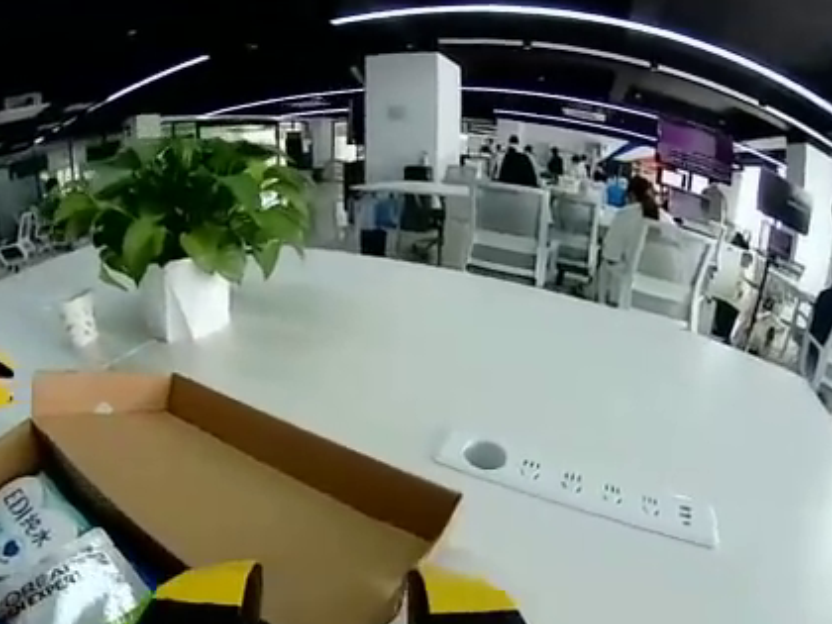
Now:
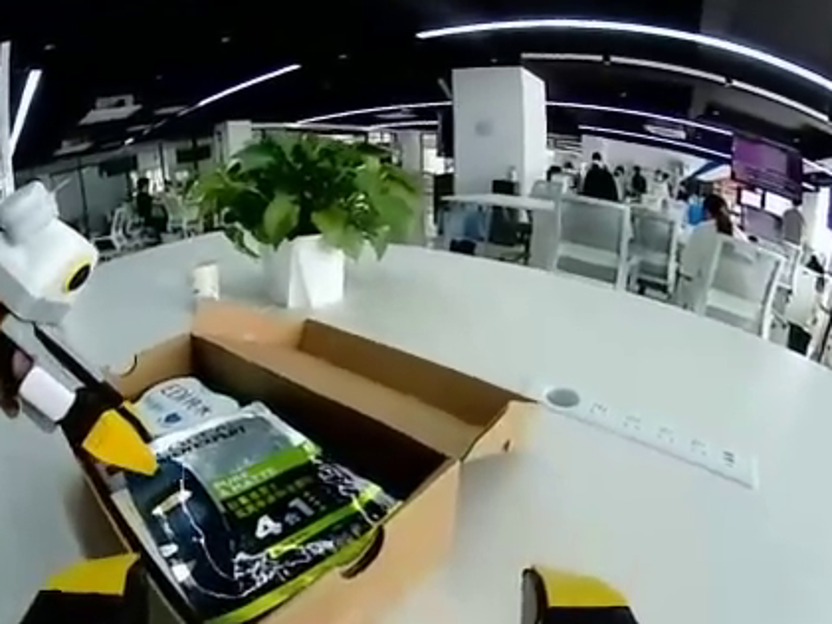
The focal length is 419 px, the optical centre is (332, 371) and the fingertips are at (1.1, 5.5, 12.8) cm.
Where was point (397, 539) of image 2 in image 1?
out of view
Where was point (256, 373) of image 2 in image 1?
[90, 485]
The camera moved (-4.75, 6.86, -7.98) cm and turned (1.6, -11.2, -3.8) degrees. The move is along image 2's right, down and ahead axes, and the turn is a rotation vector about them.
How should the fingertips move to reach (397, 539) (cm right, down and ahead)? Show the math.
In image 1: out of view, so can't triangulate
Estimated depth: about 18.0 cm
Right of the camera: about 3.0 cm
Down from the camera: about 7.7 cm
From the fingertips = (right, down, depth) - fingertips = (3.0, 7.7, 18.0) - (1.1, 5.5, 12.8) = (1.9, 2.2, 5.2) cm
Between the fingers? no
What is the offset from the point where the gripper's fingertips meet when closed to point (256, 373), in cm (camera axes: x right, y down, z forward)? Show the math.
In image 1: (90, 485)
Lens distortion: too large to triangulate
Estimated depth: about 32.0 cm
Right of the camera = (x - centre x) * depth / focal length = (256 - 332) * 32.0 / 419 = -5.8 cm
Down from the camera = (y - centre y) * depth / focal length = (373 - 371) * 32.0 / 419 = 0.2 cm
From the fingertips = (right, down, depth) - fingertips = (-5.8, 0.2, 32.0) - (1.1, 5.5, 12.8) = (-6.9, -5.3, 19.2) cm
Between the fingers? no
